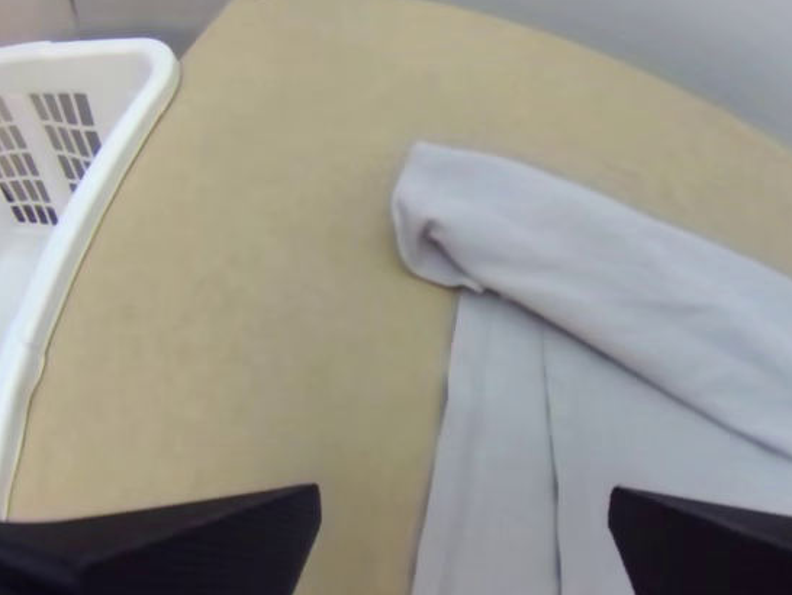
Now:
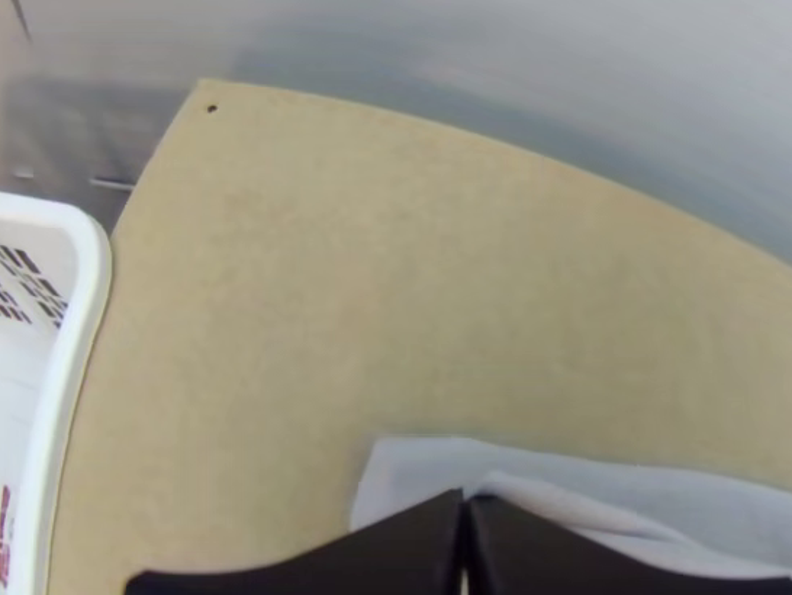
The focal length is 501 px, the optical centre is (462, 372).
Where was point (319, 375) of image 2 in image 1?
[359, 135]
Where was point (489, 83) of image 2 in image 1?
[483, 7]
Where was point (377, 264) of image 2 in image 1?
[406, 75]
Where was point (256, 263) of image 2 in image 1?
[305, 72]
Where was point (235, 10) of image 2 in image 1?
out of view
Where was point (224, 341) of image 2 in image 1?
[276, 115]
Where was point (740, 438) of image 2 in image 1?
[733, 231]
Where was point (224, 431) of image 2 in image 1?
[270, 172]
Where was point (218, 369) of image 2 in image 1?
[269, 132]
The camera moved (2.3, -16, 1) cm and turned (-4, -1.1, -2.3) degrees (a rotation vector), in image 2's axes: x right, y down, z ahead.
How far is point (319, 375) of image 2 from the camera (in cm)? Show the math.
Match in image 1: (359, 135)
Lens distortion: too large to triangulate
Depth by eye ≈ 24.5 cm
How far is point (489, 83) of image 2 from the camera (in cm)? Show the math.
Match in image 1: (483, 7)
Lens distortion: too large to triangulate
Depth by eye ≈ 39.0 cm
